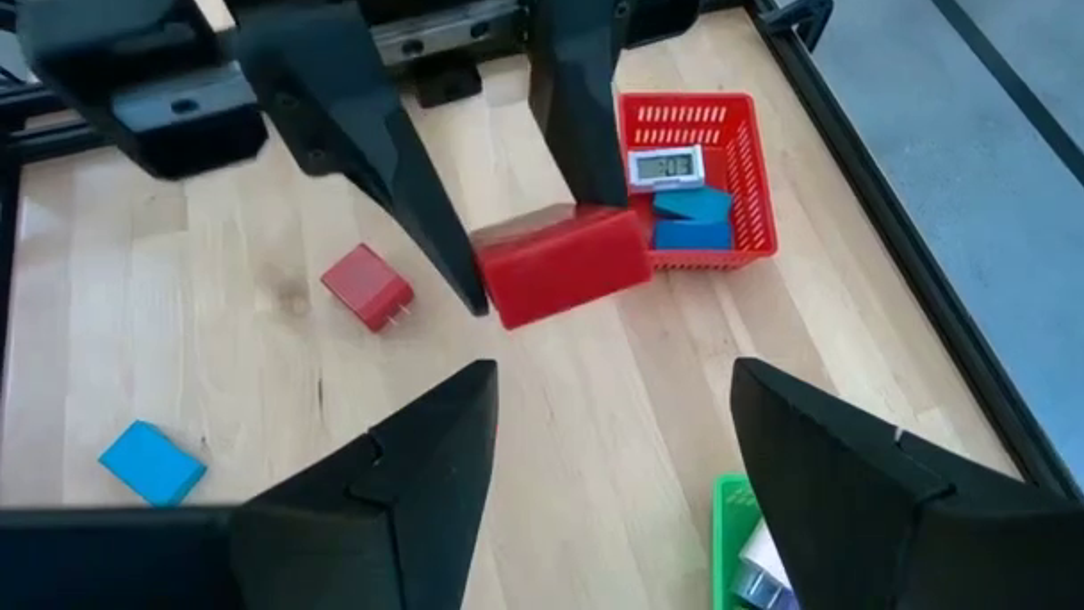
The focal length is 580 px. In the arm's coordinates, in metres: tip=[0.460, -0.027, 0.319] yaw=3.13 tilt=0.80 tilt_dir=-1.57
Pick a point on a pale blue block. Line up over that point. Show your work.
Pale blue block: pixel (145, 459)
Going straight down, the gripper lands at: (588, 511)
Gap right in the picture ≈ -0.311 m
Gap up in the picture ≈ 0.029 m
Picture right, in the arm's axes = (cos(yaw), sin(yaw)) = (cos(3.13), sin(3.13)) = (-1.000, 0.012)
Picture up, in the arm's axes = (-sin(yaw), cos(yaw)) = (-0.012, -1.000)
Move = gap right × picture right + gap up × picture up = -0.311 × (-1.000, 0.012) + 0.029 × (-0.012, -1.000) = (0.311, -0.033) m
Goal = tip + move = (0.460, -0.027) + (0.311, -0.033) = (0.771, -0.060) m
Length of the move = √(0.311² + (-0.033)²) = 0.313 m
Lined up before the move (within 0.02 m)? 0.313 ≥ 0.02, so no
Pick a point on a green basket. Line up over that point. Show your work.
Green basket: pixel (735, 502)
Going straight down, the gripper lands at: (588, 511)
Gap right in the picture ≈ 0.097 m
Gap up in the picture ≈ 0.003 m
Picture right, in the arm's axes = (cos(yaw), sin(yaw)) = (cos(3.13), sin(3.13)) = (-1.000, 0.012)
Picture up, in the arm's axes = (-sin(yaw), cos(yaw)) = (-0.012, -1.000)
Move = gap right × picture right + gap up × picture up = 0.097 × (-1.000, 0.012) + 0.003 × (-0.012, -1.000) = (-0.097, -0.002) m
Goal = tip + move = (0.460, -0.027) + (-0.097, -0.002) = (0.363, -0.029) m
Length of the move = √((-0.097)² + (-0.002)²) = 0.097 m
Lined up before the move (within 0.02 m)? 0.097 ≥ 0.02, so no
